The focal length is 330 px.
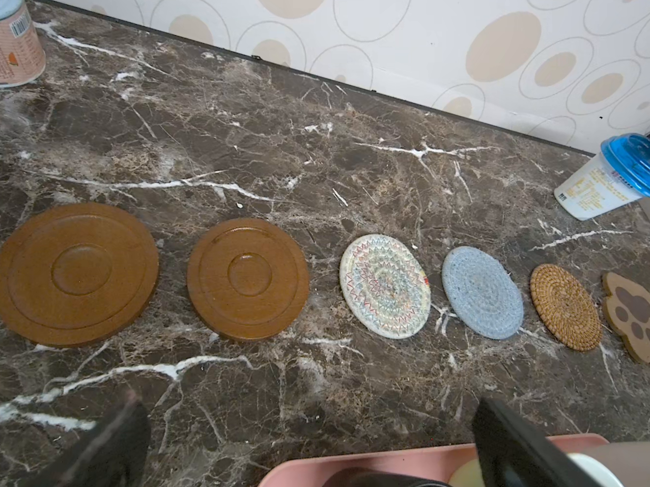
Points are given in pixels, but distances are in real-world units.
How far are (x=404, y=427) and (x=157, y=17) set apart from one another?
0.53m

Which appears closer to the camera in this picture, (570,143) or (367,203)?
(367,203)

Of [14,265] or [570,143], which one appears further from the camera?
[570,143]

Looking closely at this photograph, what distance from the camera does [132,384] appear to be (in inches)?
9.39

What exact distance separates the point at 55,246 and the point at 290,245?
0.625 ft

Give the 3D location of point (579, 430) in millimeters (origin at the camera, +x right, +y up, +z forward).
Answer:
(268, -185, 366)

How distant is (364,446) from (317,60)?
468 millimetres

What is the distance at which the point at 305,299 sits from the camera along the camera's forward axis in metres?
0.30

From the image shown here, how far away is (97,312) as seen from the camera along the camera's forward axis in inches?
9.50

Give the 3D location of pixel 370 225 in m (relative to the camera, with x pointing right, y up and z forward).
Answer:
(0.052, 0.020, 0.386)

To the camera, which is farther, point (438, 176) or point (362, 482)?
point (438, 176)

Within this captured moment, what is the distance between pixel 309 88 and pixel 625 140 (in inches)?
17.49

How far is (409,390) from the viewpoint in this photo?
31.6 centimetres

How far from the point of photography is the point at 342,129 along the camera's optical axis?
442 millimetres

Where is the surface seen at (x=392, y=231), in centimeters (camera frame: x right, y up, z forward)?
(8.0, 1.4, 39.4)

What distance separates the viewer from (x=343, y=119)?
0.45m

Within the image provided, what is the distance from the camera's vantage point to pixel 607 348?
0.44 m

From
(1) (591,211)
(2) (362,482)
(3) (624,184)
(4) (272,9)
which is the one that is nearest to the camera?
(2) (362,482)

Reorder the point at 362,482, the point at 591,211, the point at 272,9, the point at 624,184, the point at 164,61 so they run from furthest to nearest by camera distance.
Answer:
1. the point at 591,211
2. the point at 624,184
3. the point at 272,9
4. the point at 164,61
5. the point at 362,482

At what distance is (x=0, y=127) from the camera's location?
27.9cm

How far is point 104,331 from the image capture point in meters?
0.24

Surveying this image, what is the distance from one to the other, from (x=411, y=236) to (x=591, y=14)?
41.0cm

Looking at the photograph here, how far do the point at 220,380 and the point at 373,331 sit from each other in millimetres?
147
